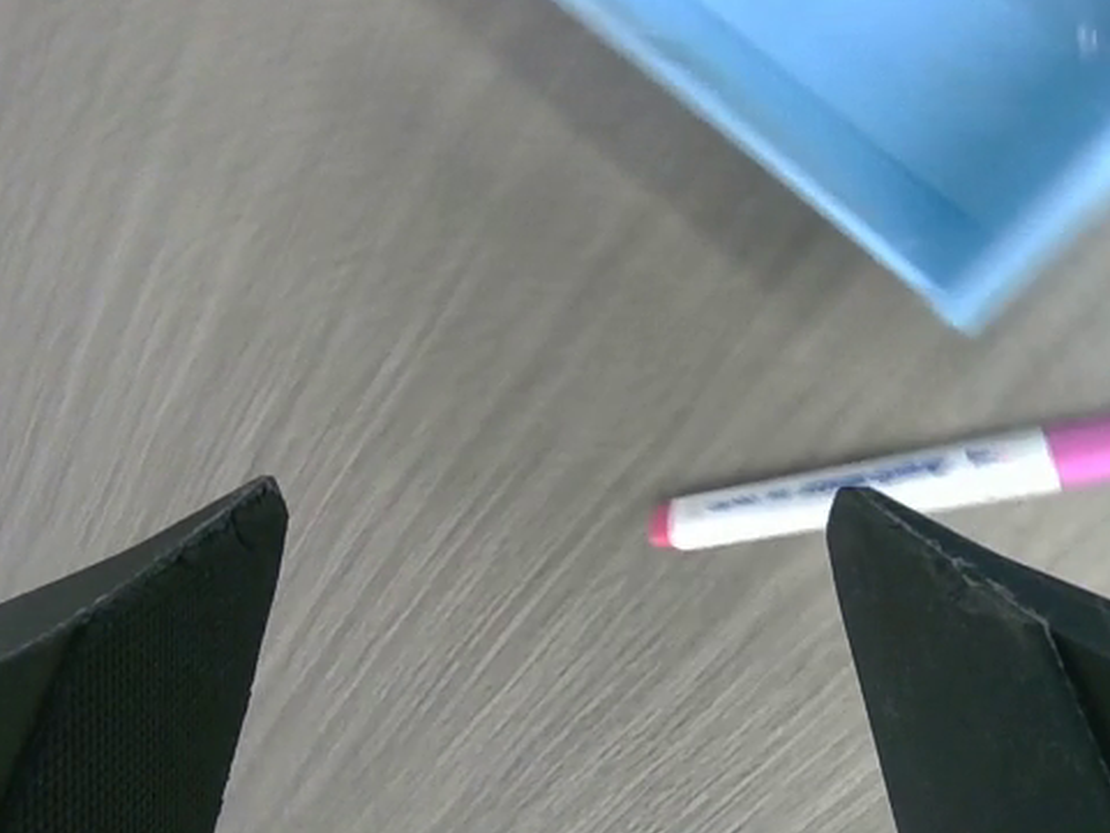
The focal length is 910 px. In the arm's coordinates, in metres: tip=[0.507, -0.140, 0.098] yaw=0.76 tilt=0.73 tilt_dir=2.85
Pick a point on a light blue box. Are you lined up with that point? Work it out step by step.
Light blue box: at (961, 28)
Going straight down, the gripper lands at: (702, 384)
Gap right in the image: about 0.051 m
Gap up in the image: about 0.078 m
Image right, in the arm's axes = (cos(yaw), sin(yaw)) = (cos(0.76), sin(0.76)) = (0.725, 0.689)
Image up, in the arm's axes = (-sin(yaw), cos(yaw)) = (-0.689, 0.725)
Move = gap right * image right + gap up * image up = 0.051 * (0.725, 0.689) + 0.078 * (-0.689, 0.725) = (-0.017, 0.092) m
Target = tip + move = (0.507, -0.140) + (-0.017, 0.092) = (0.490, -0.048) m
Length of the move = sqrt((-0.017)^2 + 0.092^2) = 0.094 m
Lined up (within 0.02 m)? 0.094 >= 0.02, so no
